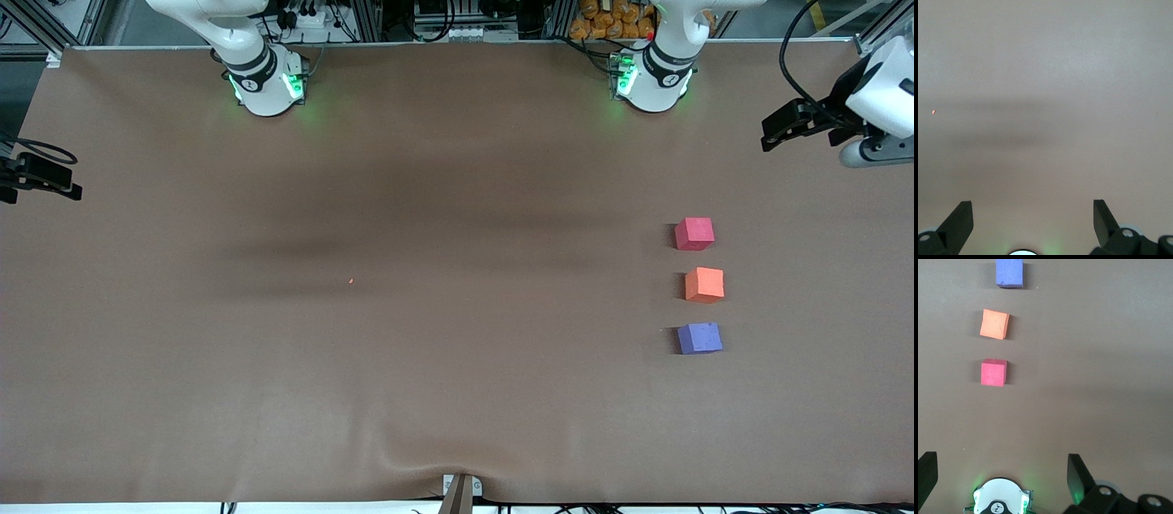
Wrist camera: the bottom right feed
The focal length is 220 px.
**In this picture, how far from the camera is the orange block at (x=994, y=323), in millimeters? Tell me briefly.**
From the lens, the orange block at (x=994, y=323) is about 540 mm away.

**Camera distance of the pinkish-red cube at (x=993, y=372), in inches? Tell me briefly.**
The camera is separated from the pinkish-red cube at (x=993, y=372) by 22.7 in.

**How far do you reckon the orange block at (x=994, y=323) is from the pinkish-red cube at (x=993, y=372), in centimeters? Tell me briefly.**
From the orange block at (x=994, y=323) to the pinkish-red cube at (x=993, y=372) it is 12.5 cm.

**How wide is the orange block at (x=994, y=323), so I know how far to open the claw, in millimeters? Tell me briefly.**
The orange block at (x=994, y=323) is roughly 63 mm across.

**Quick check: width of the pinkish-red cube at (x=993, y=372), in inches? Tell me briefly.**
The real width of the pinkish-red cube at (x=993, y=372) is roughly 2.6 in.

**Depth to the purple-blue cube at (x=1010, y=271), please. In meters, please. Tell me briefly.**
Along the camera's viewing axis, the purple-blue cube at (x=1010, y=271) is 0.505 m out.

